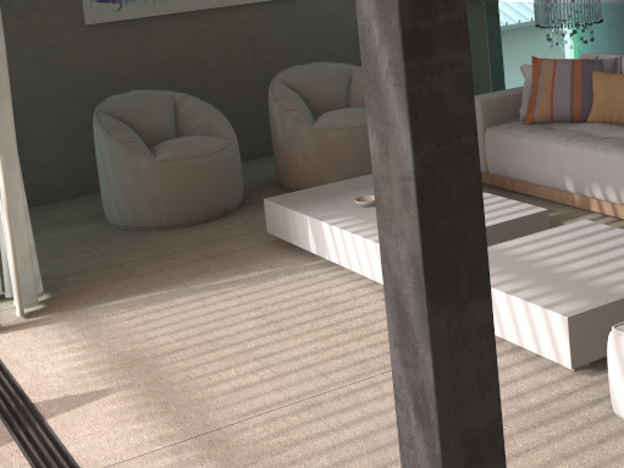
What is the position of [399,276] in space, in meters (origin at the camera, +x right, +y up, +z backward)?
(0.14, -0.06, -1.70)

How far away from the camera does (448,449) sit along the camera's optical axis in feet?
5.63

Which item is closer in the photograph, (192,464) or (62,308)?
(192,464)

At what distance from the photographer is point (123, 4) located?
25.6 feet

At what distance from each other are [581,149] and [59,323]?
2.94 metres

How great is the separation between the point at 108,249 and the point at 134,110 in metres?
1.07

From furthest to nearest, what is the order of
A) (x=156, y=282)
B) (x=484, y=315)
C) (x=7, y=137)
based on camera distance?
(x=156, y=282) > (x=7, y=137) > (x=484, y=315)

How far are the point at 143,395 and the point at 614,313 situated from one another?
1.85 meters

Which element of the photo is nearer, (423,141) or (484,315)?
(423,141)

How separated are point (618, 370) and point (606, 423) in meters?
0.34

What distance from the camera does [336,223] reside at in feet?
18.4

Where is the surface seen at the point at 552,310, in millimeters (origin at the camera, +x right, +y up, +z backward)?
(899, -284, -4100)

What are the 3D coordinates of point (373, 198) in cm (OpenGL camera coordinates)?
(33, 19, -591)

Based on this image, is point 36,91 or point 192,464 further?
point 36,91

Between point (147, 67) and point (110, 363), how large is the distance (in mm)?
3693

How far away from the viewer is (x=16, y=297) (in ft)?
17.9

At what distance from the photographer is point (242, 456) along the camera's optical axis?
3.85 metres

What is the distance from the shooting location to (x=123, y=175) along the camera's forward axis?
677 cm

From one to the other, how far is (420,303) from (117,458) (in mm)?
2518

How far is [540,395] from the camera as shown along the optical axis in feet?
13.2

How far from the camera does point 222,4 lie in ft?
26.7

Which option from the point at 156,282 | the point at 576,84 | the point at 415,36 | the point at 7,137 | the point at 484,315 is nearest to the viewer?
the point at 415,36

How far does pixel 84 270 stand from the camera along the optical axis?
6167 millimetres
